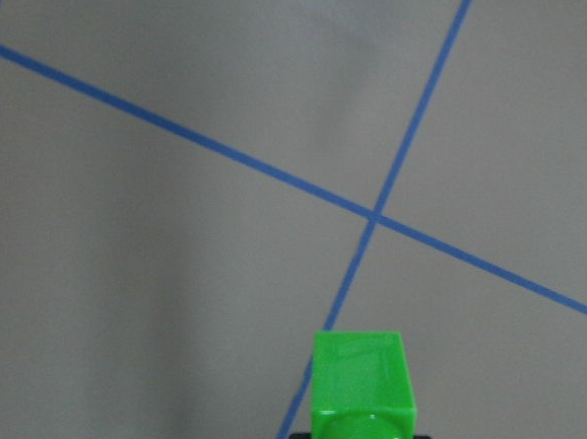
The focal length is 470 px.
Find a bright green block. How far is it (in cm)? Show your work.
Position in the image: (363, 394)
Edges: (313, 391), (411, 391)
Size in pixels = 411 − 313 = 98 px
True size ≈ 3.1 cm
Depth = focal length × true size / size in pixels = 470 × 3.1 / 98 = 14.9 cm
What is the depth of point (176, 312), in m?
0.464
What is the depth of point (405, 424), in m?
0.140
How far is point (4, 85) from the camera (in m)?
0.419
